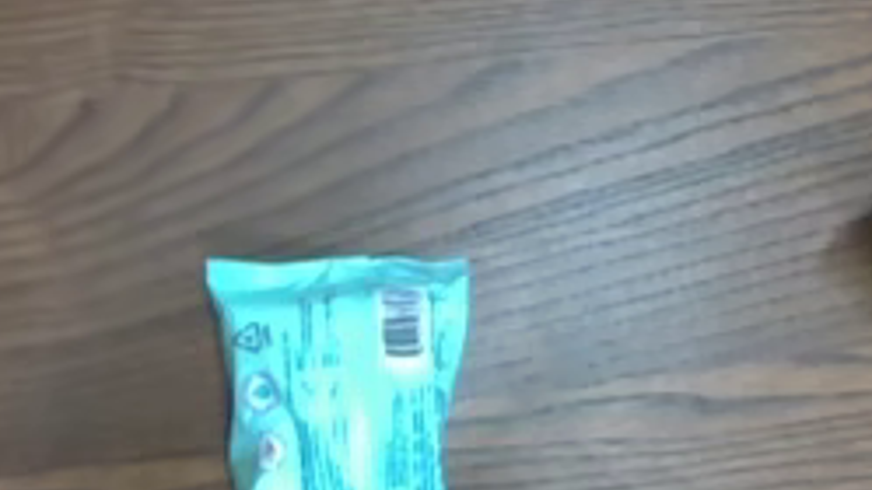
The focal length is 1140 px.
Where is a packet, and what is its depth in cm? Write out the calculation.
Pixel: (344, 330)
Opposite edges: (232, 473), (439, 466)
Apparent size = sqrt((439 - 232)^2 + (473 - 466)^2) = 207 px
Real size ≈ 6.5 cm
Distance = focal length * real size / apparent size = 1140 * 6.5 / 207 = 35.8 cm
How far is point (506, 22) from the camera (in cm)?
41.5
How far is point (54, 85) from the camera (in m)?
0.38
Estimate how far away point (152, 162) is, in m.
0.38
